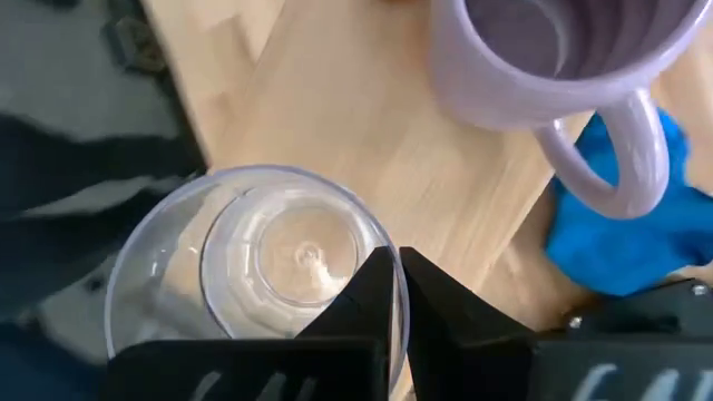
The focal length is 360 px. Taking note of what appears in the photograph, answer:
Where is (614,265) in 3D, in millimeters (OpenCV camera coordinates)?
(235, 60, 338)

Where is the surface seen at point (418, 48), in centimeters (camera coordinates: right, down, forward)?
(3.3, -9.3, 22.0)

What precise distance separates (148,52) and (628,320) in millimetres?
545

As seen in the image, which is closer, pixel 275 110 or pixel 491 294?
pixel 275 110

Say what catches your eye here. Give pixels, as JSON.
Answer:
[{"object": "clear glass", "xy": [256, 267]}]

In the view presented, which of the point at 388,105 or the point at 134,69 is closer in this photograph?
the point at 388,105

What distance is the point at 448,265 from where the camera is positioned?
0.773 feet

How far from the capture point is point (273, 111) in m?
0.240

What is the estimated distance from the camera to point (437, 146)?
225mm

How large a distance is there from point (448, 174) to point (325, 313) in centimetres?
17.5

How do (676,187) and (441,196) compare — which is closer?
(441,196)

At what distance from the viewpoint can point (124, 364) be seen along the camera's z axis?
1.39 inches

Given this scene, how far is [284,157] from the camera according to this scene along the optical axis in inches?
9.57

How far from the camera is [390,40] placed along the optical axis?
22.1 centimetres

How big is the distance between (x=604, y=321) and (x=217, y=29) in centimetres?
49.3

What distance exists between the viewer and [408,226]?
23.5cm

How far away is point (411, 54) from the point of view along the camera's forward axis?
0.221m

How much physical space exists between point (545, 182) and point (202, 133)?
0.356 meters
